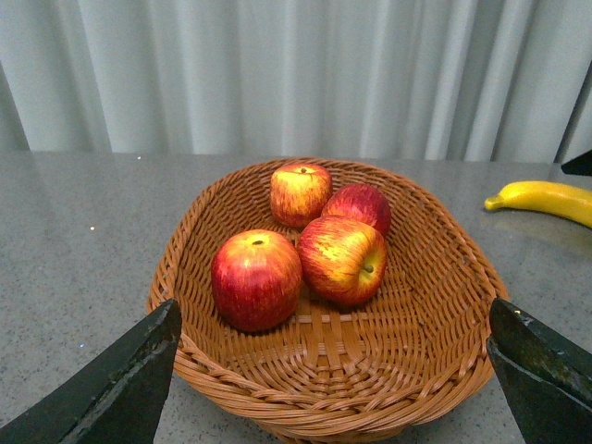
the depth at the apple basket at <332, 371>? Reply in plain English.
The distance from the camera to the apple basket at <332, 371> is 9.8 inches.
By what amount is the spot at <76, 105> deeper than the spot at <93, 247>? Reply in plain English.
With the spot at <93, 247> set to zero depth, the spot at <76, 105> sits at 10.5 inches.
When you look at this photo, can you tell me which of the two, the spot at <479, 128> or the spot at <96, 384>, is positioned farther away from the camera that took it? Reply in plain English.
Of the spot at <479, 128> and the spot at <96, 384>, the more remote from the camera is the spot at <479, 128>.
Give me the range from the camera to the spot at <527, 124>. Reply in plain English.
The range from the camera to the spot at <527, 124> is 25.4 inches.
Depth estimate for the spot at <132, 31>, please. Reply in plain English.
Relative to the camera, the spot at <132, 31> sits at a depth of 23.4 inches.
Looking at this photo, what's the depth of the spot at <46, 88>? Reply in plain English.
The distance between the camera and the spot at <46, 88> comes out to 24.4 inches.
